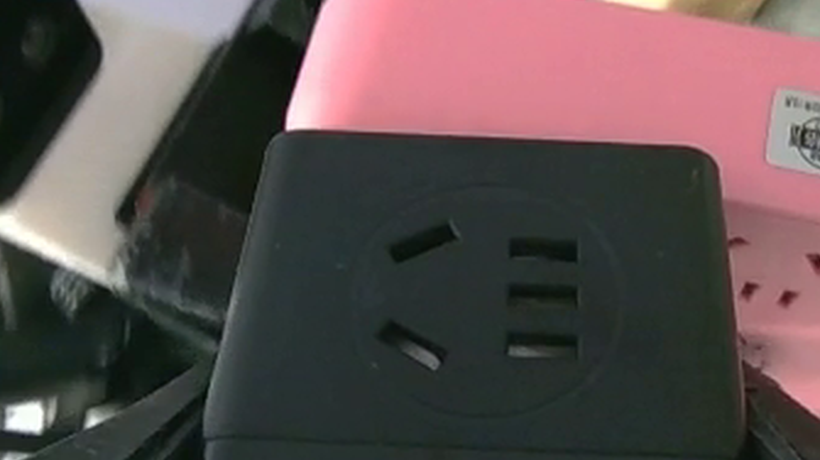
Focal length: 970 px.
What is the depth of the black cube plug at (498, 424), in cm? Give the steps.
True span ≈ 5.6 cm
Opposite edges: (206, 420), (742, 428)
Apparent span = sqrt((742 - 206)^2 + (428 - 420)^2) = 536 px
Depth = focal length * true span / apparent span = 970 * 5.6 / 536 = 10.1 cm
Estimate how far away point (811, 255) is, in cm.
14.2
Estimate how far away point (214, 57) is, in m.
0.21
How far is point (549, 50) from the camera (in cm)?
14.2
